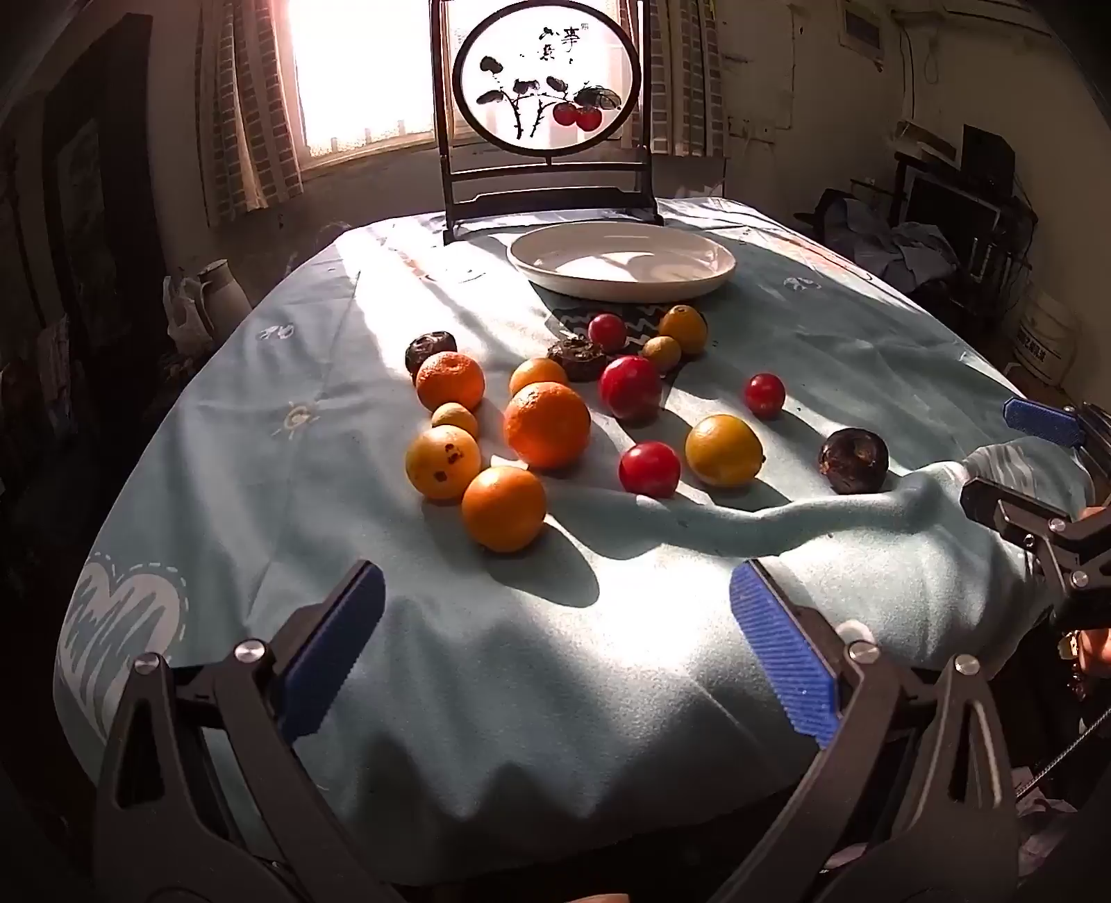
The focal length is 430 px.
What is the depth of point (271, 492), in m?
0.22
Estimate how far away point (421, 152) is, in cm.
101.4
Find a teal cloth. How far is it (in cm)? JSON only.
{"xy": [561, 697], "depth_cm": 12.7}
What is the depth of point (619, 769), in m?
0.11
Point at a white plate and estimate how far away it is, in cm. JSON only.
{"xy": [619, 261], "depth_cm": 48.1}
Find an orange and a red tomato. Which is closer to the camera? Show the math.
Orange: pixel (503, 499), depth ≈ 17.9 cm
Red tomato: pixel (650, 465), depth ≈ 20.3 cm
Compare the depths: 17.9 < 20.3
Closer: orange
